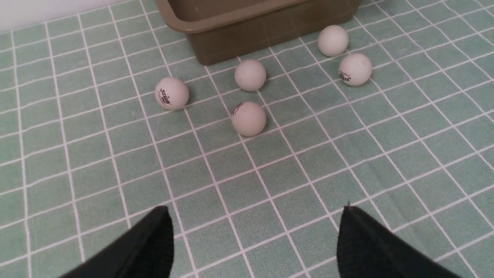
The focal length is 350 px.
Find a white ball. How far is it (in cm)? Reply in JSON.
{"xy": [249, 70], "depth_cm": 42.3}
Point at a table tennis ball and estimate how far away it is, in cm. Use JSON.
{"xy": [356, 65], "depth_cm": 42.5}
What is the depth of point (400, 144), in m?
0.404
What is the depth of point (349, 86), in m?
0.452
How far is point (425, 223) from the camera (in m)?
0.353
